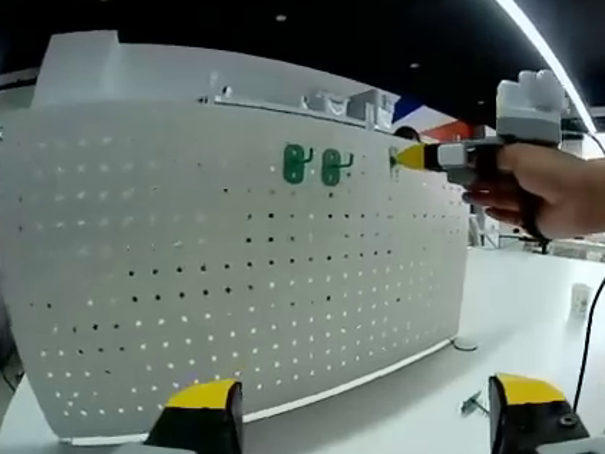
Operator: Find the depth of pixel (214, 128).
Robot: 0.294 m
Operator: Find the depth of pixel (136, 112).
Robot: 0.254 m
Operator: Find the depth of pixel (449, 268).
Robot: 0.504 m
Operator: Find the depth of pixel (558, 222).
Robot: 0.190 m
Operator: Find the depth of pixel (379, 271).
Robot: 0.416 m
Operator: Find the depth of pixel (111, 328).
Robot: 0.254 m
